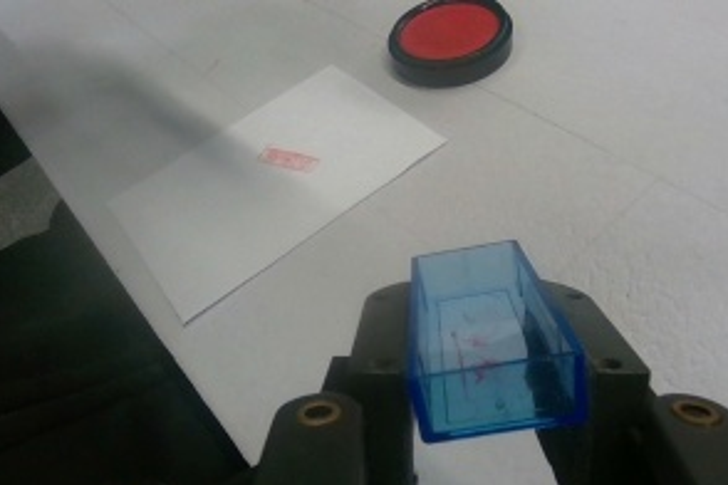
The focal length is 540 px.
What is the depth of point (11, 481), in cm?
18.7
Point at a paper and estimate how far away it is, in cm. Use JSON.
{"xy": [224, 211], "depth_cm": 26.3}
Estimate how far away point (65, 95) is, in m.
0.346
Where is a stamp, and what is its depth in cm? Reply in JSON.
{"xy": [278, 157], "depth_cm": 27.9}
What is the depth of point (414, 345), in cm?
8.4
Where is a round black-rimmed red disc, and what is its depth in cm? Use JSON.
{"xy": [454, 33], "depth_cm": 29.3}
